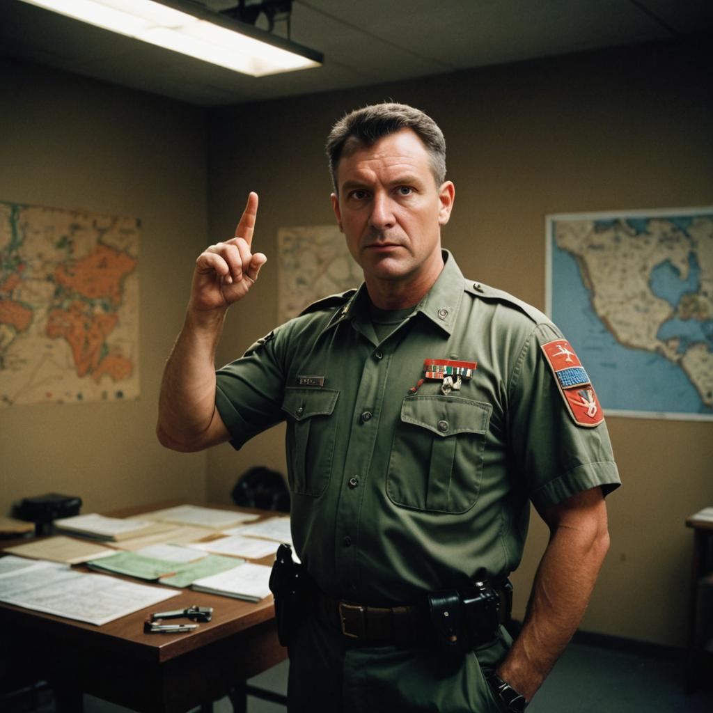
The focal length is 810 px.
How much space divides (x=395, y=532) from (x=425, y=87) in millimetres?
3525

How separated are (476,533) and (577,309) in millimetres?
2845

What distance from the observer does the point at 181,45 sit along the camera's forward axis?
2984mm

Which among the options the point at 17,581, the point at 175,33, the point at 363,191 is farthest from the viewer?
the point at 175,33

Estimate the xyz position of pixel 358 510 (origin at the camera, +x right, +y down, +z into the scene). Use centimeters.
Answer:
(0, 29, 151)

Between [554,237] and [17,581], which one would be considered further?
[554,237]

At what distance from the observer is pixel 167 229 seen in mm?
4934

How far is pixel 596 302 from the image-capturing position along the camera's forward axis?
13.3 feet

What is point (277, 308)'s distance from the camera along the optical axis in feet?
16.5

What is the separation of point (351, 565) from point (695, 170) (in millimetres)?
3102

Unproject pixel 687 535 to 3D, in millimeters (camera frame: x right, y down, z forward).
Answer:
(1596, 864, 3900)

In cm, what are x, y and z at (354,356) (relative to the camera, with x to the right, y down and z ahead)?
(0, 0, 169)

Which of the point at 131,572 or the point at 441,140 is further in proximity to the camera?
the point at 131,572

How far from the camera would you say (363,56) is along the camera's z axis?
4.08 meters

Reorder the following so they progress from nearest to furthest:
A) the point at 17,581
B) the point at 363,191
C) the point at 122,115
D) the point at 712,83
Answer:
the point at 363,191 < the point at 17,581 < the point at 712,83 < the point at 122,115

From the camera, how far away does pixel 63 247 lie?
14.1 ft

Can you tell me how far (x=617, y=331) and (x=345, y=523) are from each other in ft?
9.40

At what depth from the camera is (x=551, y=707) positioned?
134 inches

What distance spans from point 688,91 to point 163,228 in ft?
9.78

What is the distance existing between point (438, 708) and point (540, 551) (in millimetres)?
2889

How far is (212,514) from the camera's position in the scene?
11.0 feet

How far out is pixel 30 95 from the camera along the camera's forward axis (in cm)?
411

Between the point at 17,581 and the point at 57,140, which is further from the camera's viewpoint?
the point at 57,140
